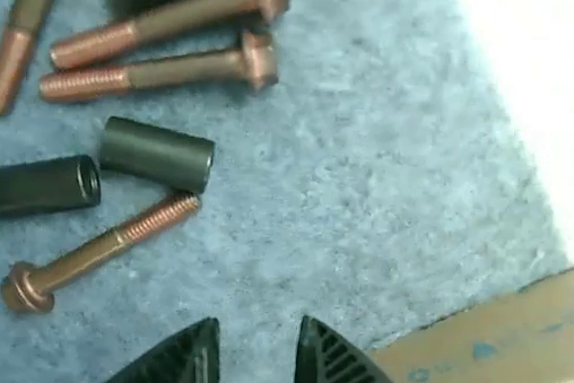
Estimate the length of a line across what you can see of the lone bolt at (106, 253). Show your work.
Physical size ≈ 6.8 cm
Endpoints: (3, 299), (184, 219)
Size in the image = √((184 − 3)² + (299 − 219)²) = 198 px
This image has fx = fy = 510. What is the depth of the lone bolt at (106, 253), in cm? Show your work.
Distance from the camera = focal length × physical size / size in the image = 510 × 6.8 / 198 = 17.5 cm
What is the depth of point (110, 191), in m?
0.177
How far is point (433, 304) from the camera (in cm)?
19.6
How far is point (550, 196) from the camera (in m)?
0.183
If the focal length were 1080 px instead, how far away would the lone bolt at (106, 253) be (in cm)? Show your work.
Distance from the camera = focal length × physical size / size in the image = 1080 × 6.8 / 198 = 37.1 cm
